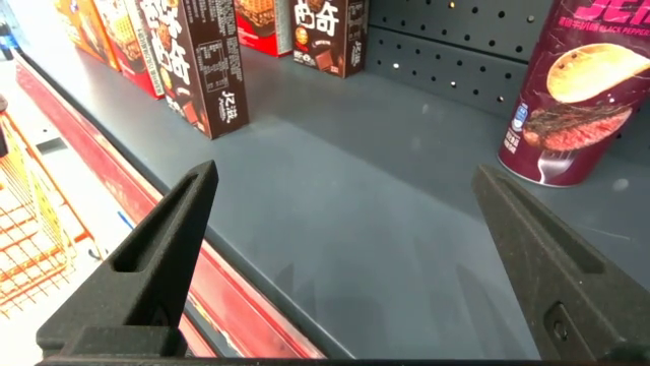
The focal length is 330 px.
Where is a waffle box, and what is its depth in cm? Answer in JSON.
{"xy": [271, 29], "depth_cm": 47.5}
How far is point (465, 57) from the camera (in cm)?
38.2
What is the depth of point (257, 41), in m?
0.504
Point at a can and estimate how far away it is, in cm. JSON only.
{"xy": [585, 89], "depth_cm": 23.2}
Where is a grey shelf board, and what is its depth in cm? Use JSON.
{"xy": [348, 228], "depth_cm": 25.2}
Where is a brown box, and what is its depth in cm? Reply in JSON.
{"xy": [328, 20], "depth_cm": 41.8}
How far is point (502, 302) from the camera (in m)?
0.206
